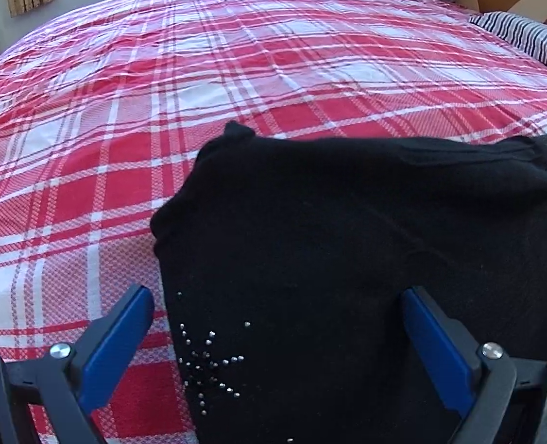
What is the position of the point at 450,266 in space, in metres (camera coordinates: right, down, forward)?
(0.073, 0.019, 0.107)

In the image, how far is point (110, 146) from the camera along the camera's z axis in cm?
19.2

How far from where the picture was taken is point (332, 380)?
0.287 ft

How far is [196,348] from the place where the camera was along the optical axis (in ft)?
0.315

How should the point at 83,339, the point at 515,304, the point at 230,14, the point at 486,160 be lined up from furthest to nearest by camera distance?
the point at 230,14, the point at 486,160, the point at 515,304, the point at 83,339

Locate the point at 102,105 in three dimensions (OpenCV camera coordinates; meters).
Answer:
(-0.161, -0.107, 0.231)

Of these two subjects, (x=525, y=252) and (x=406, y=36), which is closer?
(x=525, y=252)

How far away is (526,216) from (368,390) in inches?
4.85

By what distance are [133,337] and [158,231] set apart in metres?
0.047

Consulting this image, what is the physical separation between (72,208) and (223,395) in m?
0.144

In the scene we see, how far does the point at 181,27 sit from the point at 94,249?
0.407 metres

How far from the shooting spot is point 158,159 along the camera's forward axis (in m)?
0.185

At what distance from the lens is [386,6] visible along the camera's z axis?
0.546 meters

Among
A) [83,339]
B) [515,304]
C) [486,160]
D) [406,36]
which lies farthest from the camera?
[406,36]

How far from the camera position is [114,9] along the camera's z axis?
594mm

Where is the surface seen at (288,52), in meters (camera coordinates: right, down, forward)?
(0.017, -0.194, 0.301)

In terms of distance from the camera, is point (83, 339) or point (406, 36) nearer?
point (83, 339)

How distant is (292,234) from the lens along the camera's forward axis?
106mm

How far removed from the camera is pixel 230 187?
11.2 cm

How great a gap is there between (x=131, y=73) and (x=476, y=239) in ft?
1.130

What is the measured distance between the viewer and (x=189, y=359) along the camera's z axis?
0.095m

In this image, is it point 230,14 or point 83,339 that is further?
point 230,14
